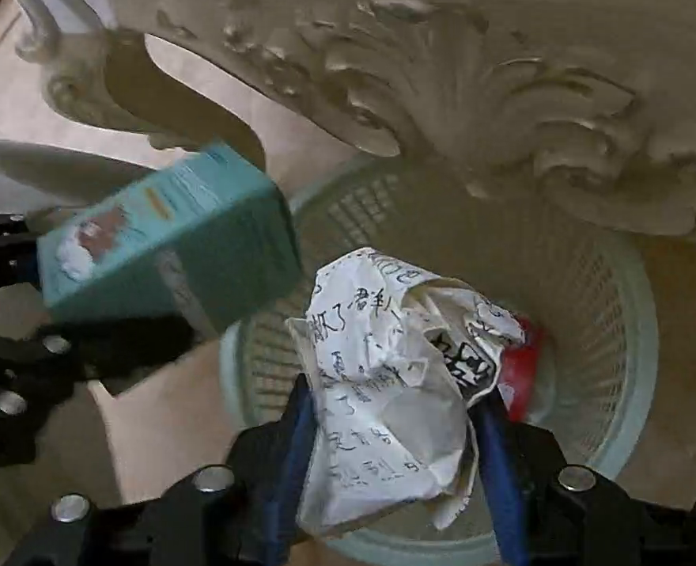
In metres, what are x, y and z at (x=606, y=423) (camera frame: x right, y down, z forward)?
(0.138, 0.078, 0.228)

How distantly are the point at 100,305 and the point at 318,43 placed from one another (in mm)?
127

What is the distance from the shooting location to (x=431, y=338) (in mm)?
102

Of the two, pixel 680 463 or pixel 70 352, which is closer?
pixel 70 352

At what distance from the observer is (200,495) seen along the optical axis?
7.5 cm

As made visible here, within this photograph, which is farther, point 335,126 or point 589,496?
point 335,126

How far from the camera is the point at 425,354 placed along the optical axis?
0.326 ft

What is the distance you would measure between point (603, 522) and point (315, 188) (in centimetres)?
27.9

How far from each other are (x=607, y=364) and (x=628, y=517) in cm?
23.0

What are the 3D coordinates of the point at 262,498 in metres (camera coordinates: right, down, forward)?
(-0.016, 0.038, 0.079)

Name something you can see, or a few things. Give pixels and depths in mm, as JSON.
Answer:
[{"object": "basket", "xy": [595, 281], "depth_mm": 268}, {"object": "carved cream table apron", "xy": [468, 74], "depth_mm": 142}]

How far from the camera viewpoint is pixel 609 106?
0.12m

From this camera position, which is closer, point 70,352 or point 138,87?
point 70,352

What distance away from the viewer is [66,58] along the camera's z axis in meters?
0.32

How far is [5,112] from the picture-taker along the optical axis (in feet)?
4.37

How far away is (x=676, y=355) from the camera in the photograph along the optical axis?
15.06 inches

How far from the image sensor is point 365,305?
0.11 meters

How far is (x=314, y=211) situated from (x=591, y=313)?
0.646 ft
